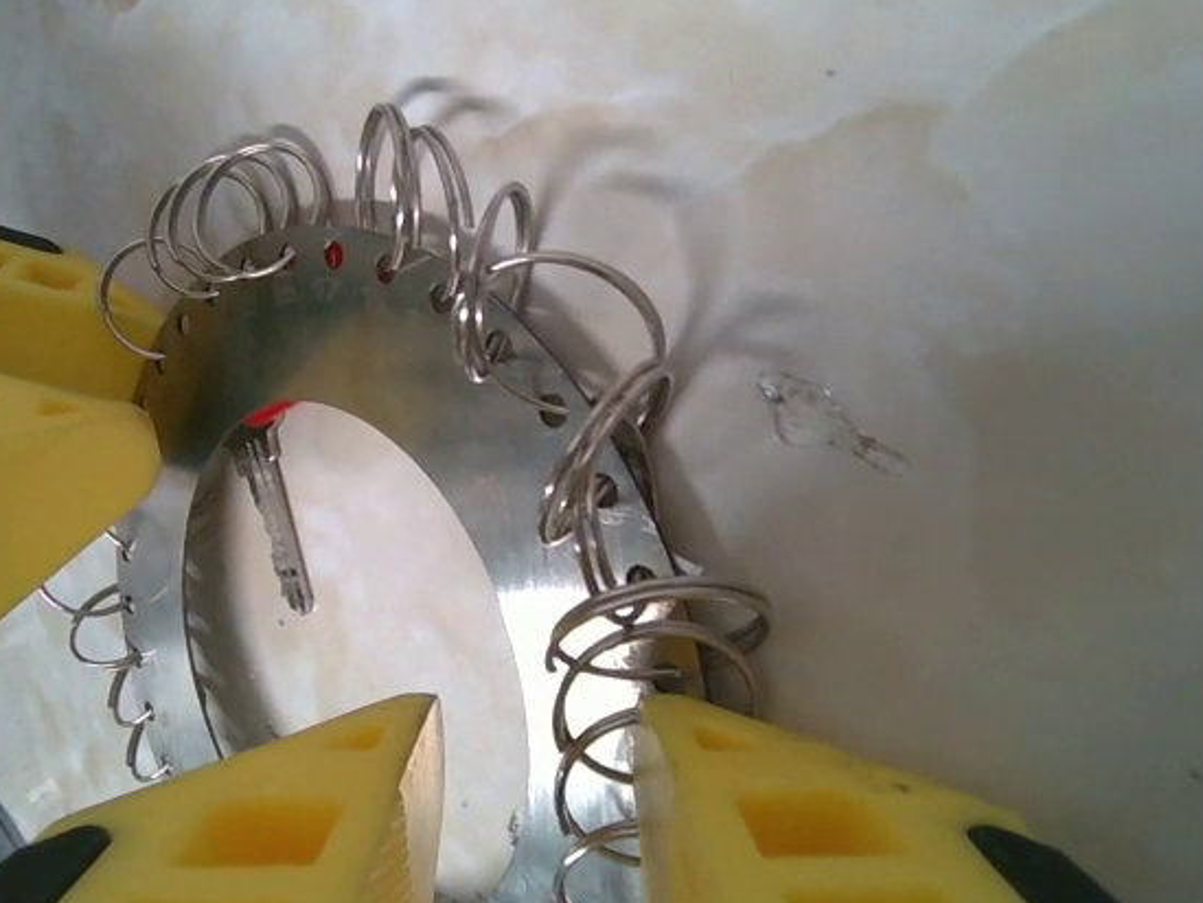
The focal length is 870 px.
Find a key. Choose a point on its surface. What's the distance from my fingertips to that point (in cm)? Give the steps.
Where the fingertips would meet: at (541, 736), depth ≈ 9.3 cm
Key: at (255, 439), depth ≈ 15.5 cm
Ahead = object depth - fingertip depth = 15.5 - 9.3 = 6.2 cm
Right of the fingertips ≈ -5.1 cm
Down from the fingertips ≈ -3.0 cm
Total distance = sqrt(ahead^2 + right^2 + down^2) = sqrt(6.2^2 + (-5.1)^2 + (-3.0)^2) = 8.6 cm
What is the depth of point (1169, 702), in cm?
7.0
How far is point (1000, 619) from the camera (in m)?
0.078
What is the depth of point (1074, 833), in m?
0.076
